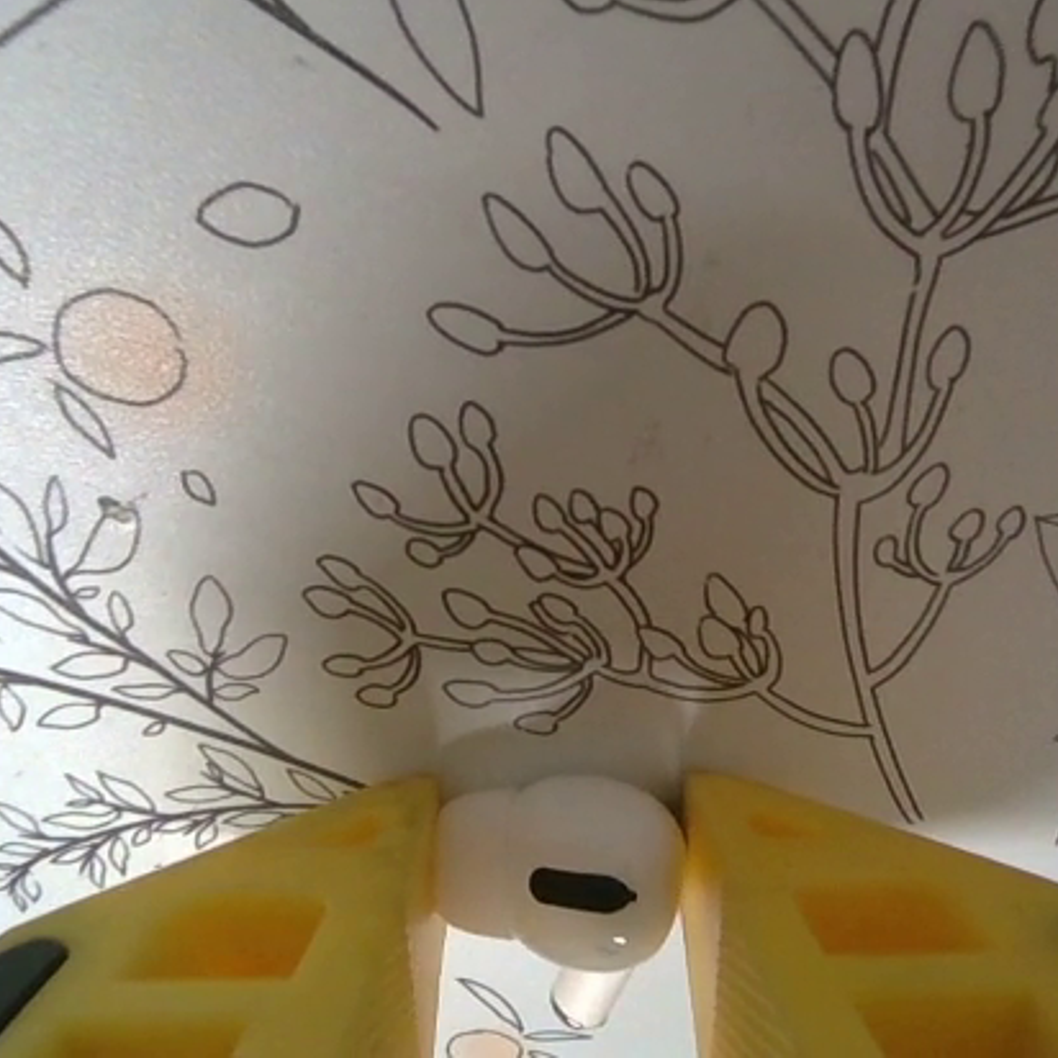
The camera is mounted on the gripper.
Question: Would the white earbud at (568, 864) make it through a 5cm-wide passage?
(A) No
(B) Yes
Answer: B

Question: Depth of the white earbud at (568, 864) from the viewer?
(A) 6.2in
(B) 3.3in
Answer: B

